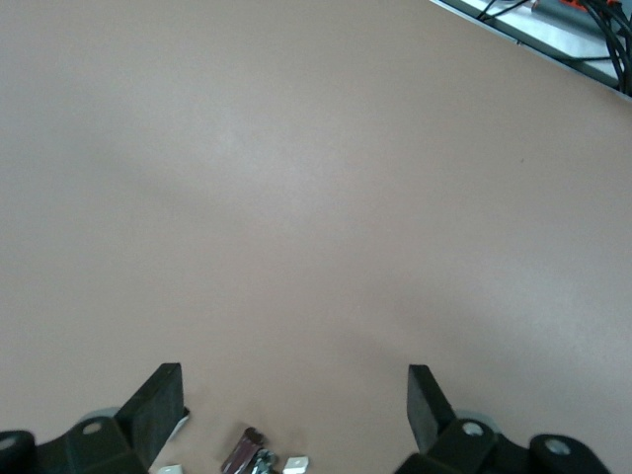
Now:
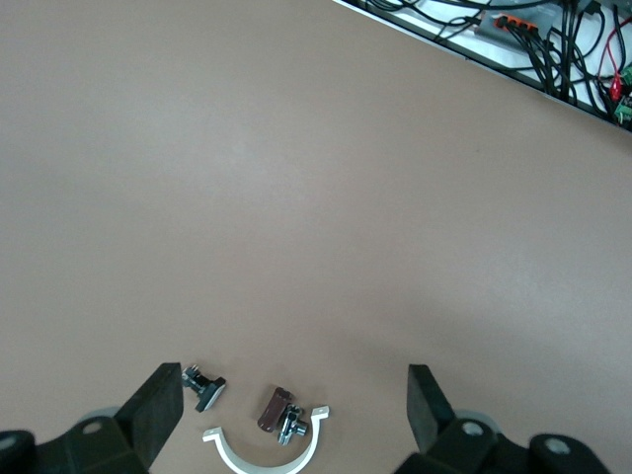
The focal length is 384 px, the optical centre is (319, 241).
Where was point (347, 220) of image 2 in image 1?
[349, 234]
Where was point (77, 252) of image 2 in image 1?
[36, 244]
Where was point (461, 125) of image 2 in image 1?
[504, 127]
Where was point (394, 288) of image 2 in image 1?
[401, 324]
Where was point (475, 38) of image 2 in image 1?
[532, 16]
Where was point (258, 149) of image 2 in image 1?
[249, 140]
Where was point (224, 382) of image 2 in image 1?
[188, 413]
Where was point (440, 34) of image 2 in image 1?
[487, 10]
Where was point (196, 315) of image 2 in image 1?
[162, 330]
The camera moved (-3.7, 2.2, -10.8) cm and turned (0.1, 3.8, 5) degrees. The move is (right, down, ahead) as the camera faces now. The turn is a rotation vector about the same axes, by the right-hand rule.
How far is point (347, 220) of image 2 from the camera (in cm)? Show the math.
Match in image 1: (349, 234)
Lens distortion: small
Corrected for the turn = (349, 234) rotated by (-0.1, -3.8, -5) degrees = (323, 233)
Disparity in x = 323 - 347 = -24 px
Pixels from centre = 323 - 319 = 4 px
Depth = (focal length × move right - pixels from centre × move ahead) / disparity = (384 × (-3.7) - 4 × (-10.8)) / (-24) = (-1420.8 - (-43.2)) / (-24) = -1377.6 / (-24) = 57.4 cm
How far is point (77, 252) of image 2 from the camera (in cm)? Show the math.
Match in image 1: (36, 244)
Lens distortion: small
Corrected for the turn = (36, 244) rotated by (-0.1, -3.8, -5) degrees = (-4, 272)
Disparity in x = -4 - 77 = -81 px
Pixels from centre = -4 - 319 = -323 px
Depth = (focal length × move right - pixels from centre × move ahead) / disparity = (384 × (-3.7) - (-323) × (-10.8)) / (-81) = (-1420.8 - 3488.4) / (-81) = -4909.2 / (-81) = 60.6 cm
